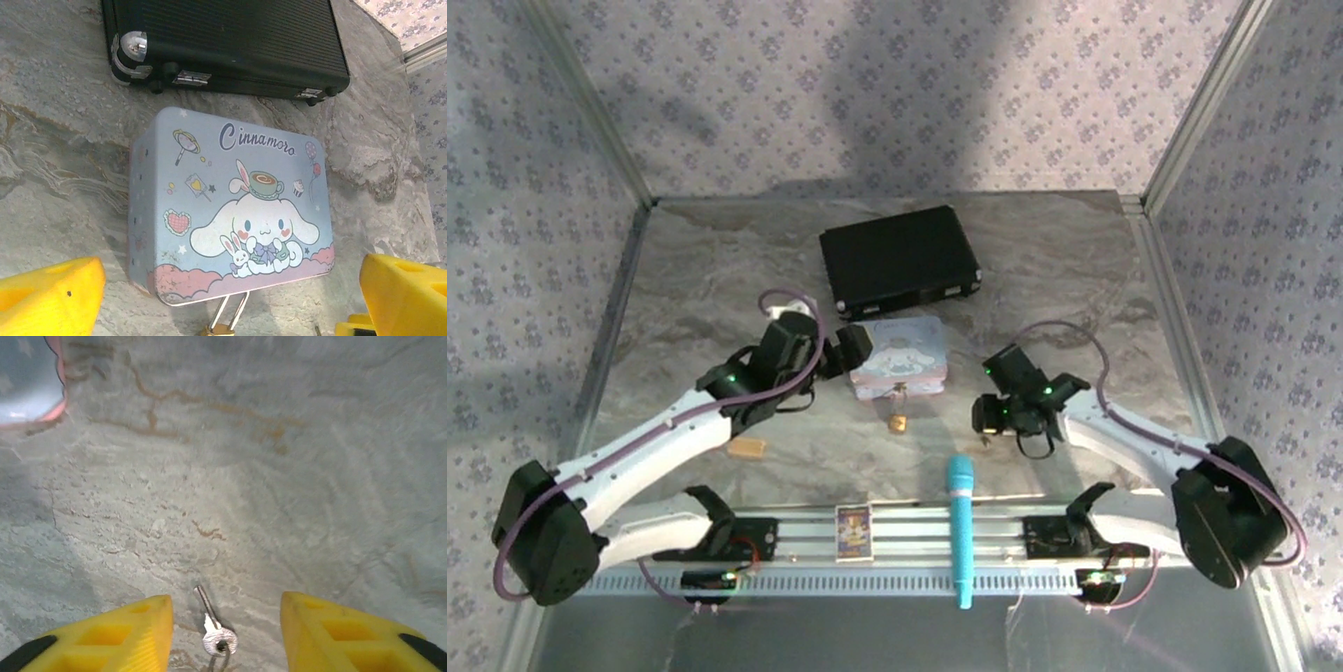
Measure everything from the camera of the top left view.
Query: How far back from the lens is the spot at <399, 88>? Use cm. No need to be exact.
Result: Roughly 61 cm from the viewpoint.
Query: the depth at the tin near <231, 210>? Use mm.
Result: Estimated at 201 mm.
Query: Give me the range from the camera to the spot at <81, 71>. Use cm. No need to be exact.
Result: Roughly 23 cm from the viewpoint.
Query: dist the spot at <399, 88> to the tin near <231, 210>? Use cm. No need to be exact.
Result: About 60 cm.
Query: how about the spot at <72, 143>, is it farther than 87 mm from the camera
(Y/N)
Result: Y.
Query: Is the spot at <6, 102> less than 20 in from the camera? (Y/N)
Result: Y.
